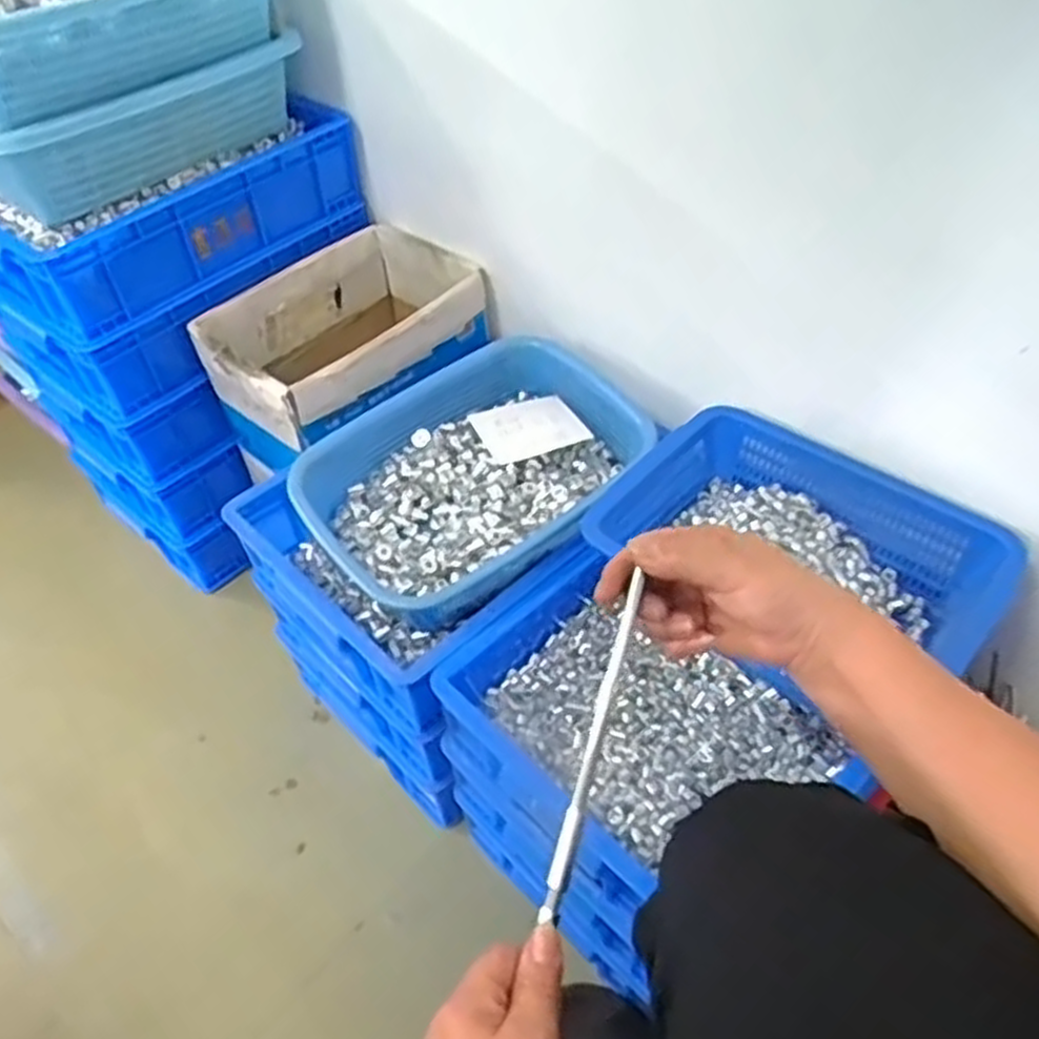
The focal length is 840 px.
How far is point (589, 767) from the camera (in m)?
0.459
